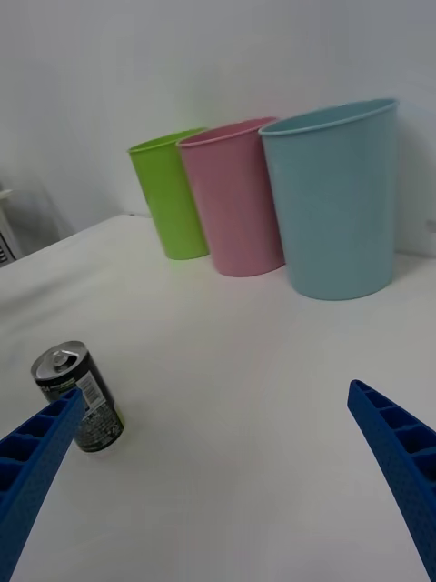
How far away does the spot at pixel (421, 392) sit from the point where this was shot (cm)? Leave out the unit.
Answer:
32.3
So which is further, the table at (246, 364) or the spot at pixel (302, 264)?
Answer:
spot at pixel (302, 264)
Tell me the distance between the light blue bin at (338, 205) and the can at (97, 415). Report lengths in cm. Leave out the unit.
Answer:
34.2
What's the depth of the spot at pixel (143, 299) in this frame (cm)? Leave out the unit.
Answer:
61.5
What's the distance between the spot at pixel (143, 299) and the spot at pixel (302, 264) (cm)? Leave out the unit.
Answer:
28.0
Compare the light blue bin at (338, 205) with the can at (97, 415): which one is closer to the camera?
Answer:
can
